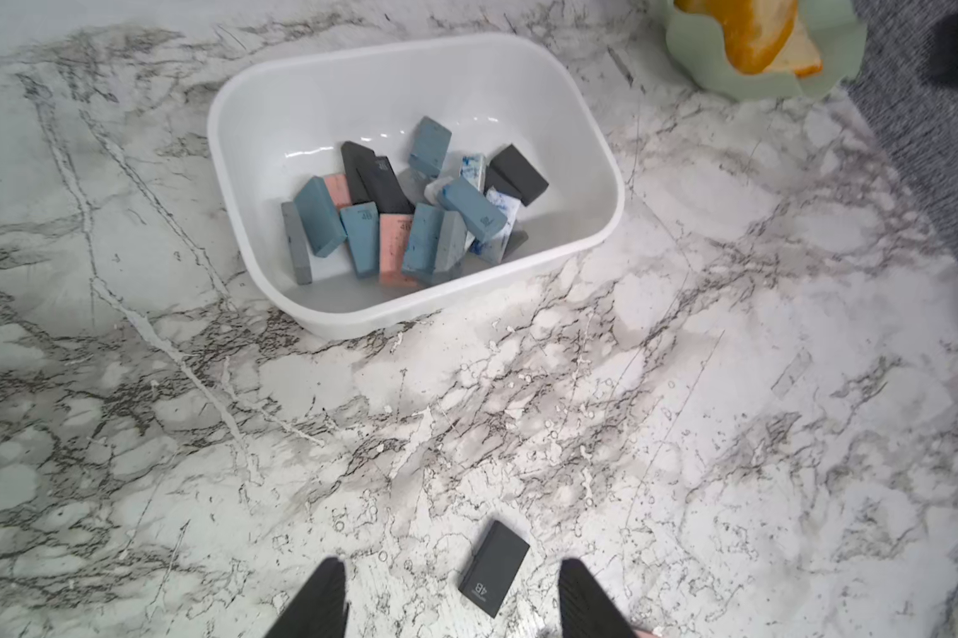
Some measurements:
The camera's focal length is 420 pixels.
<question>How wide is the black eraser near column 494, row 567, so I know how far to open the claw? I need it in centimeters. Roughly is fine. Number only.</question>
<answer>3</answer>
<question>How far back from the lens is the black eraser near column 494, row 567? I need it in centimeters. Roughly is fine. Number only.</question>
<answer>25</answer>
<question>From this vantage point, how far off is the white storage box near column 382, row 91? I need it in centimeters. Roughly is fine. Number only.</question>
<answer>29</answer>
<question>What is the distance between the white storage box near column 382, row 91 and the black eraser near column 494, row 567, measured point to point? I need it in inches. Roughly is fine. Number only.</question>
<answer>12</answer>
